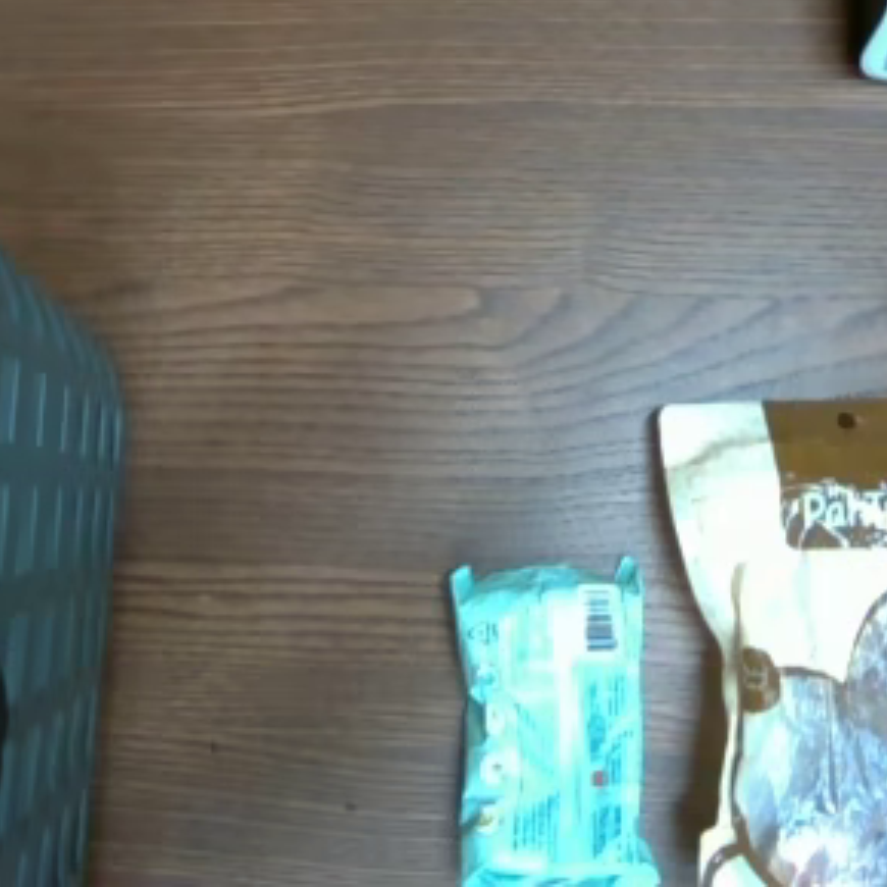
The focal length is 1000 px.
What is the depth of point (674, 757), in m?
0.404
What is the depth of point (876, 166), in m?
0.448
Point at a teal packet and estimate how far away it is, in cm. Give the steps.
Location: (549, 622)
Opposite edges: (465, 730), (639, 723)
Span in the image = √((639 - 465)² + (730 - 723)²) = 174 px
Real span ≈ 6.8 cm
Depth = focal length · real span / span in the image = 1000 · 6.8 / 174 = 39.1 cm
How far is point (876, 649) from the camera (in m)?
0.378
